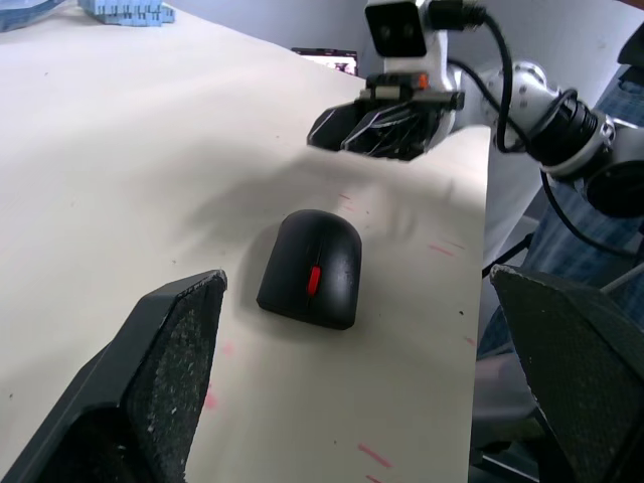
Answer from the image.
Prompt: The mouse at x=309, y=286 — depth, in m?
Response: 0.219 meters.

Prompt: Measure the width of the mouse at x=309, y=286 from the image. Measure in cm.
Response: 5.6 centimeters.

